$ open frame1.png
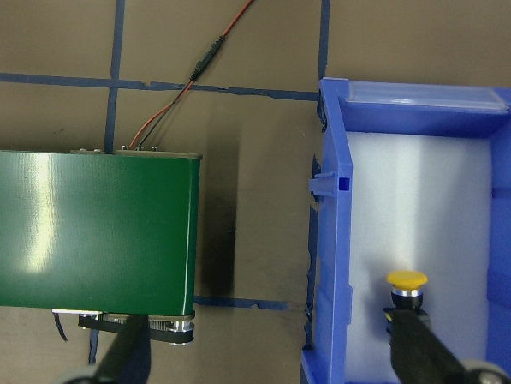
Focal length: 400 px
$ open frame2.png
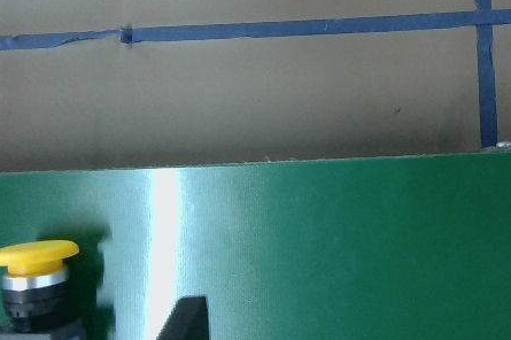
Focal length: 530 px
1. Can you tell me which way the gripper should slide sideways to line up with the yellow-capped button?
left
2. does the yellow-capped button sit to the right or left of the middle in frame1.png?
right
